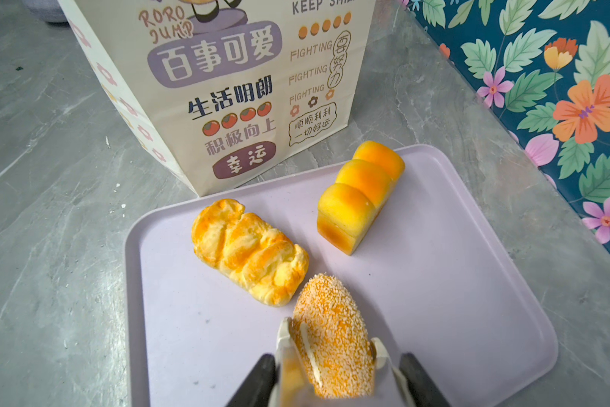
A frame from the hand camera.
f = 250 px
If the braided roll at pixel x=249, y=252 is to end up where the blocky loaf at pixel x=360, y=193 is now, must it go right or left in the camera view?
right
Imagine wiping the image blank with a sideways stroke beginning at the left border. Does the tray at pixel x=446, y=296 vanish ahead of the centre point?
no
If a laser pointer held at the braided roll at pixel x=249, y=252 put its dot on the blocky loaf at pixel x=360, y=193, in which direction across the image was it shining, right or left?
right
